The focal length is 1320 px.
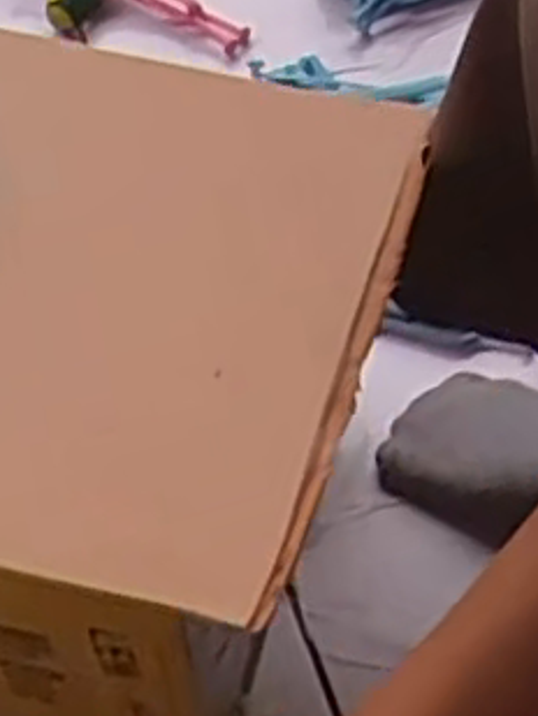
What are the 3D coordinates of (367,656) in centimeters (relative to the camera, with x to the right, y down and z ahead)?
(5.0, 14.9, 67.8)

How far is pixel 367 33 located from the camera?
88.8 centimetres

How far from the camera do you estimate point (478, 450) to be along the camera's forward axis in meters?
0.704

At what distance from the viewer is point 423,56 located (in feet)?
2.889

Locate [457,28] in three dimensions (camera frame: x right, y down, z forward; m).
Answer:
(0.130, -0.227, 0.884)

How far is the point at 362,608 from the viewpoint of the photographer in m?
0.679

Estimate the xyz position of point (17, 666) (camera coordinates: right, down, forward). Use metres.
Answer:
(-0.102, 0.125, 0.559)

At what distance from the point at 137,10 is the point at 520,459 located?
1.413 ft

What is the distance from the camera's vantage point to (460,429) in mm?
714

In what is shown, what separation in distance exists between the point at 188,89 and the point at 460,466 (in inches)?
10.22

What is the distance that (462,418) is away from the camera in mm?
721

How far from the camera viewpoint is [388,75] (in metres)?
0.883

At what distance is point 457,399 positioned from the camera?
73.1cm

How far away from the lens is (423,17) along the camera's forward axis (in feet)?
2.908
